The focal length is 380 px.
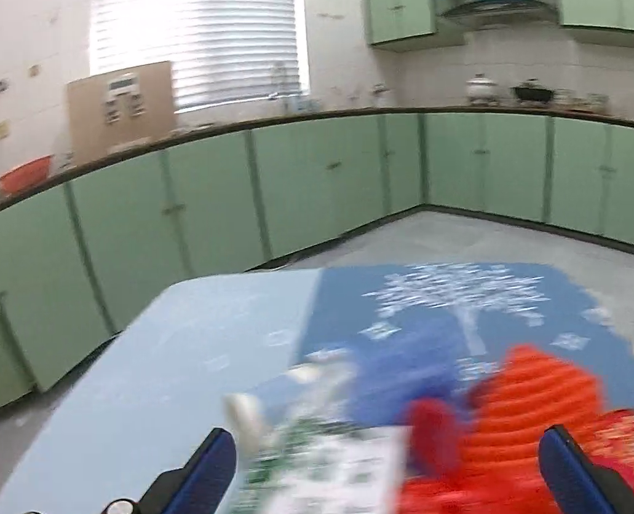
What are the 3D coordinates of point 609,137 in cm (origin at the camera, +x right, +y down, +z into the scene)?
(151.5, -73.7, 151.9)

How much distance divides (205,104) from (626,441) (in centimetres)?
232.3

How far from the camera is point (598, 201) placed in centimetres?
168.3

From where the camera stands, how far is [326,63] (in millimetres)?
2506

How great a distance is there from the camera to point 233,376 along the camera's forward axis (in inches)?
13.33

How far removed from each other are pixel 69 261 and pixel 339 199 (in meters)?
1.452

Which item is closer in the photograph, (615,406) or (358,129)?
(615,406)

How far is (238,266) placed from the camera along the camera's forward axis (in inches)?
71.84

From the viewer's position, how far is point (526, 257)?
1.701 meters

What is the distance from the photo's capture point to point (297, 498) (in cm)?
13.5

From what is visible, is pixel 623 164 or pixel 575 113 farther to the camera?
pixel 575 113

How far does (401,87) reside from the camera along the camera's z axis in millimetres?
3016

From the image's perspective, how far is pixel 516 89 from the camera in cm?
200.3

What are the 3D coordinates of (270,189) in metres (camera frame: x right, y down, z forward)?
(-0.238, -0.339, 1.857)

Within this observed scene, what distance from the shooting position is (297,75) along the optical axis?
2.399 metres

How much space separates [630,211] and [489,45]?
163.6cm

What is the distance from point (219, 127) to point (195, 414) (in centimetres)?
156.0

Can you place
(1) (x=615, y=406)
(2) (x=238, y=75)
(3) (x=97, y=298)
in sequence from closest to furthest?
(1) (x=615, y=406)
(3) (x=97, y=298)
(2) (x=238, y=75)

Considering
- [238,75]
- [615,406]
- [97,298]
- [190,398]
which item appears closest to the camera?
[615,406]

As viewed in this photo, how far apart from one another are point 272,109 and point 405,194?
3.511 feet

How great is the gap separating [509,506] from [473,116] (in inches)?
97.03

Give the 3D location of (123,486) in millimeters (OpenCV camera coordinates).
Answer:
(-159, 163, 224)

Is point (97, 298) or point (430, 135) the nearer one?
point (97, 298)
